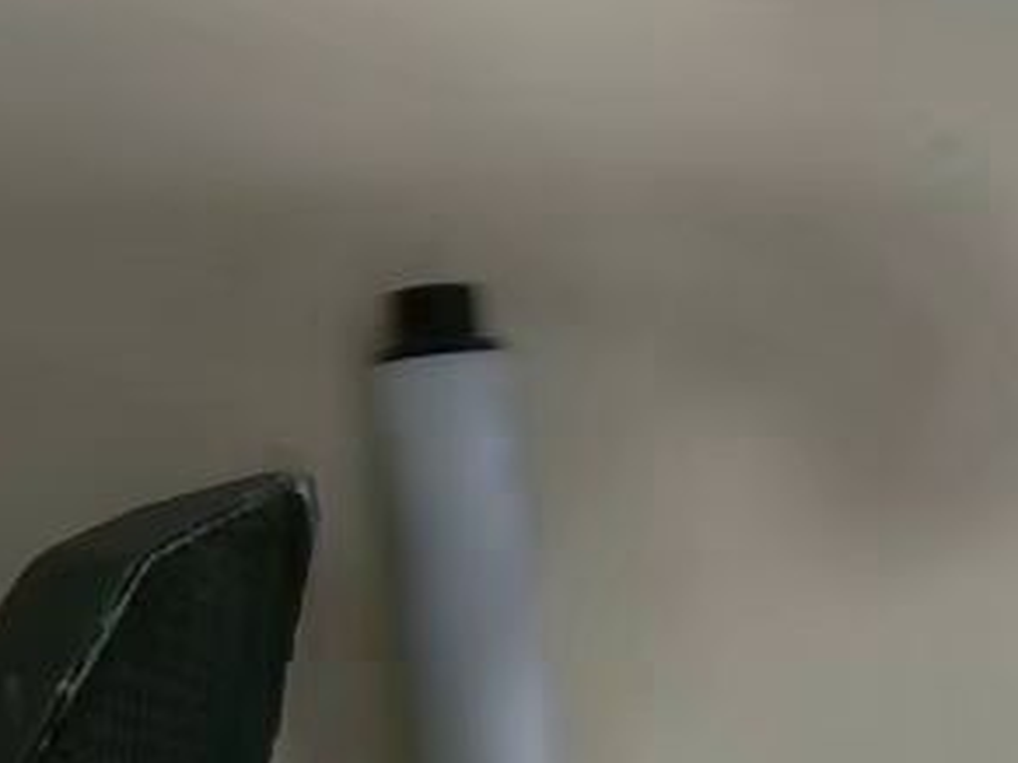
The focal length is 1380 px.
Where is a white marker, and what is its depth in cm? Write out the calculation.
Pixel: (439, 379)
Opposite edges: (426, 762), (551, 748)
Size in pixels = √((551 - 426)² + (762 - 748)²) = 126 px
True size ≈ 1.0 cm
Depth = focal length · true size / size in pixels = 1380 · 1.0 / 126 = 11.0 cm
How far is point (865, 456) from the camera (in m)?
0.133
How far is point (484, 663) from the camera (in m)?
0.113
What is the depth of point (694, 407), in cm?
12.8
